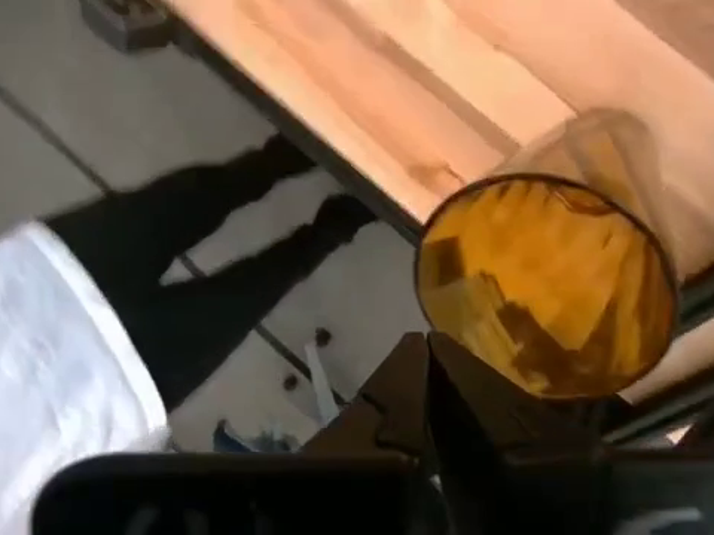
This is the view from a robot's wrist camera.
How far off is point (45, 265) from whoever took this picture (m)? Approx. 0.730m
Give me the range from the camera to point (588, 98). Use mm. Approx. 265mm
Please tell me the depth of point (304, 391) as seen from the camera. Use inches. Approx. 81.9in
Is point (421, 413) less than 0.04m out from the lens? No
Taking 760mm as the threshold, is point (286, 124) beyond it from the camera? No
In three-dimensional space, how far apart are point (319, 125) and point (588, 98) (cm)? Approx. 19.2cm
